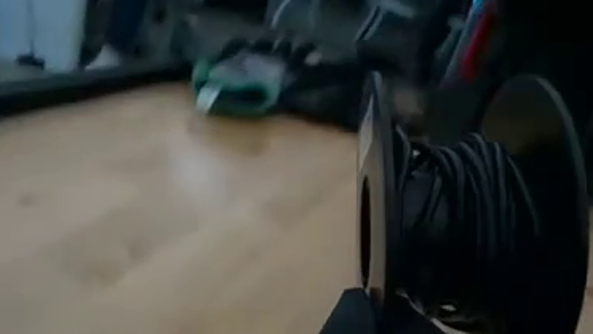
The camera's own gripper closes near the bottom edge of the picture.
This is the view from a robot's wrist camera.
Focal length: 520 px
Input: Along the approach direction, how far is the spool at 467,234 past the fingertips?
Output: 0.014 meters
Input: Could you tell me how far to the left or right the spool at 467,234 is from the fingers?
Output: right 0.020 meters
